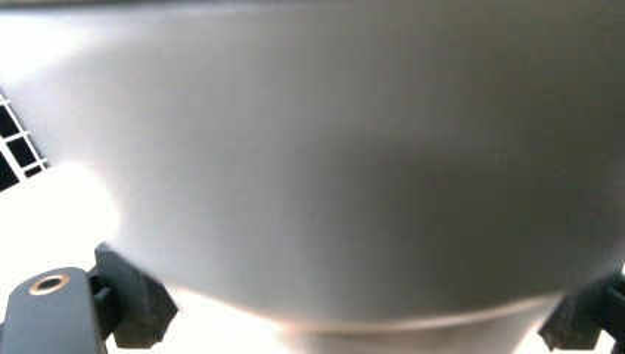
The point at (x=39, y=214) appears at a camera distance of 0.39 m.
